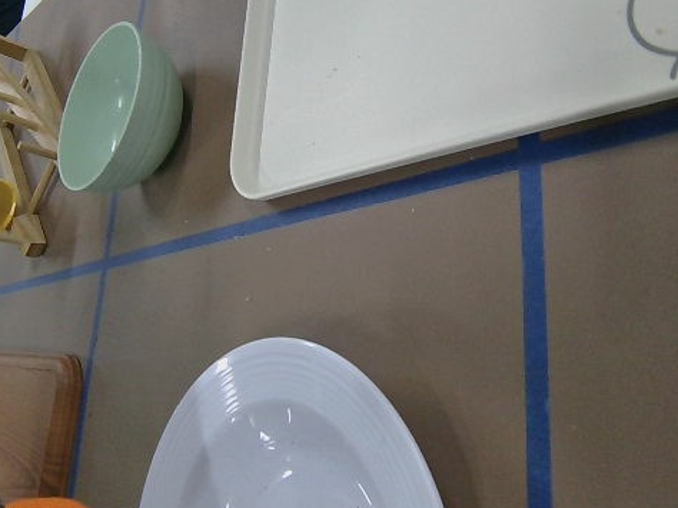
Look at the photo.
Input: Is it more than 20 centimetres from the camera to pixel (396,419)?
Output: yes
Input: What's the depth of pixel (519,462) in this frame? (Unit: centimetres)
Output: 25.8
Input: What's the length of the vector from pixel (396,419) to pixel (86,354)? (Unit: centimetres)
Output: 37.4
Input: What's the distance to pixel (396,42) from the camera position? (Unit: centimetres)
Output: 34.7
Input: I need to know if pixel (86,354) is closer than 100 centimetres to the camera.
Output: yes
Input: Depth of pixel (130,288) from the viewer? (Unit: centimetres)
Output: 51.7
